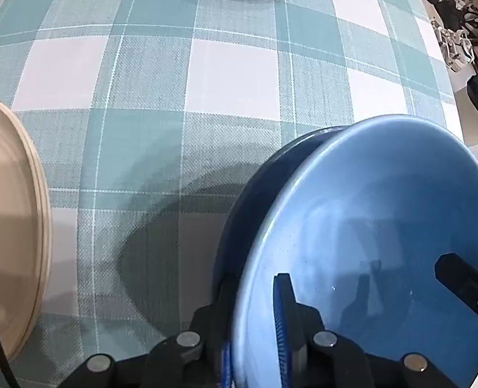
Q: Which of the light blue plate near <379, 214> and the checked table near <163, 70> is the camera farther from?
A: The checked table.
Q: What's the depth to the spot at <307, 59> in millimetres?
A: Approximately 250 mm.
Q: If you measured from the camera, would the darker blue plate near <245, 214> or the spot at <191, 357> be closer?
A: The spot at <191, 357>.
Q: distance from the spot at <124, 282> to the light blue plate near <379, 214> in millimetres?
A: Approximately 173 mm.
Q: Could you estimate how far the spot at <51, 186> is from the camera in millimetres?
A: Approximately 182 mm.
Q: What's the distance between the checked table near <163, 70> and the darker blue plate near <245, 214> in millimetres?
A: Approximately 150 mm.
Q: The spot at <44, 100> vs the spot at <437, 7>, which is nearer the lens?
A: The spot at <44, 100>.
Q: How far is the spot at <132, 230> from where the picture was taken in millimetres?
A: Approximately 192 mm.
